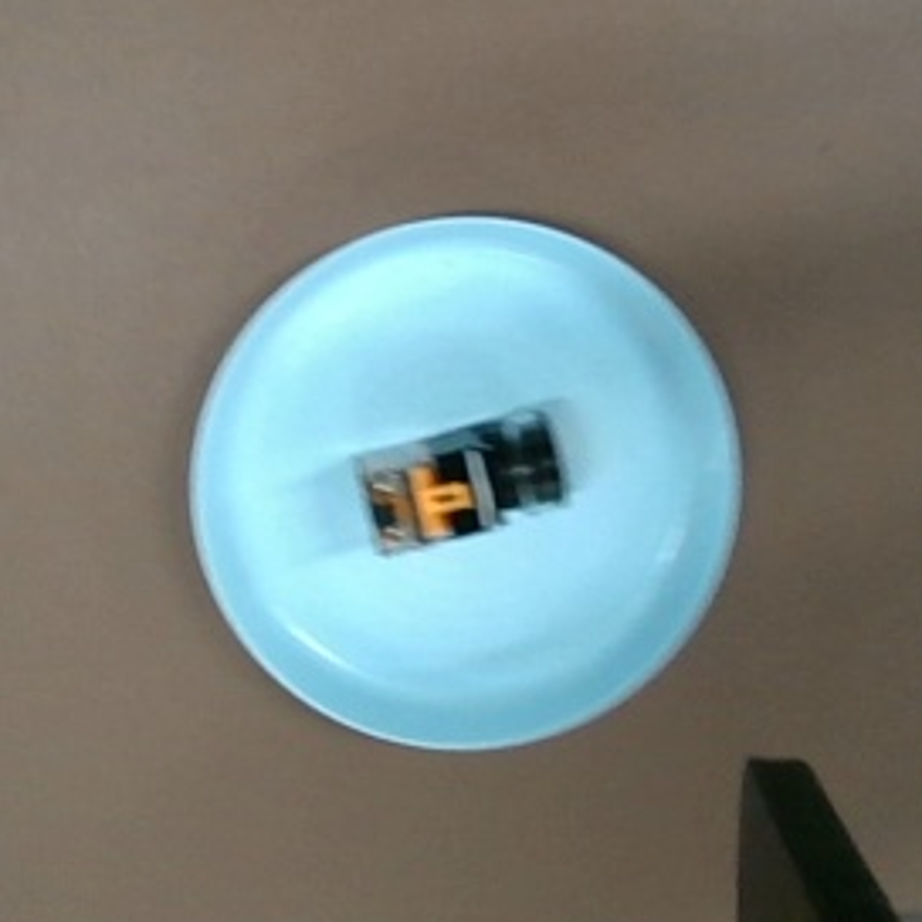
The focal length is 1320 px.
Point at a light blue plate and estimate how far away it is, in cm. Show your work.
Location: (499, 638)
Edges: (191, 483), (737, 483)
Size in pixels = 737 - 191 = 546 px
True size: about 18.8 cm
Distance from the camera = focal length * true size / size in pixels = 1320 * 18.8 / 546 = 45.5 cm
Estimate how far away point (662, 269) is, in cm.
46.4
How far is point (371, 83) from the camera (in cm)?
44.8
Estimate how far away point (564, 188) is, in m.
0.458
